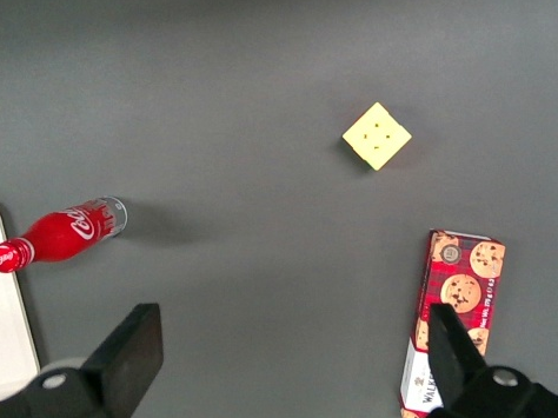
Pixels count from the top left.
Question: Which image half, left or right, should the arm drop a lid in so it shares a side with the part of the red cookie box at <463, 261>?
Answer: Right

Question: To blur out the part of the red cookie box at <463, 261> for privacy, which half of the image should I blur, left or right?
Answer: Right

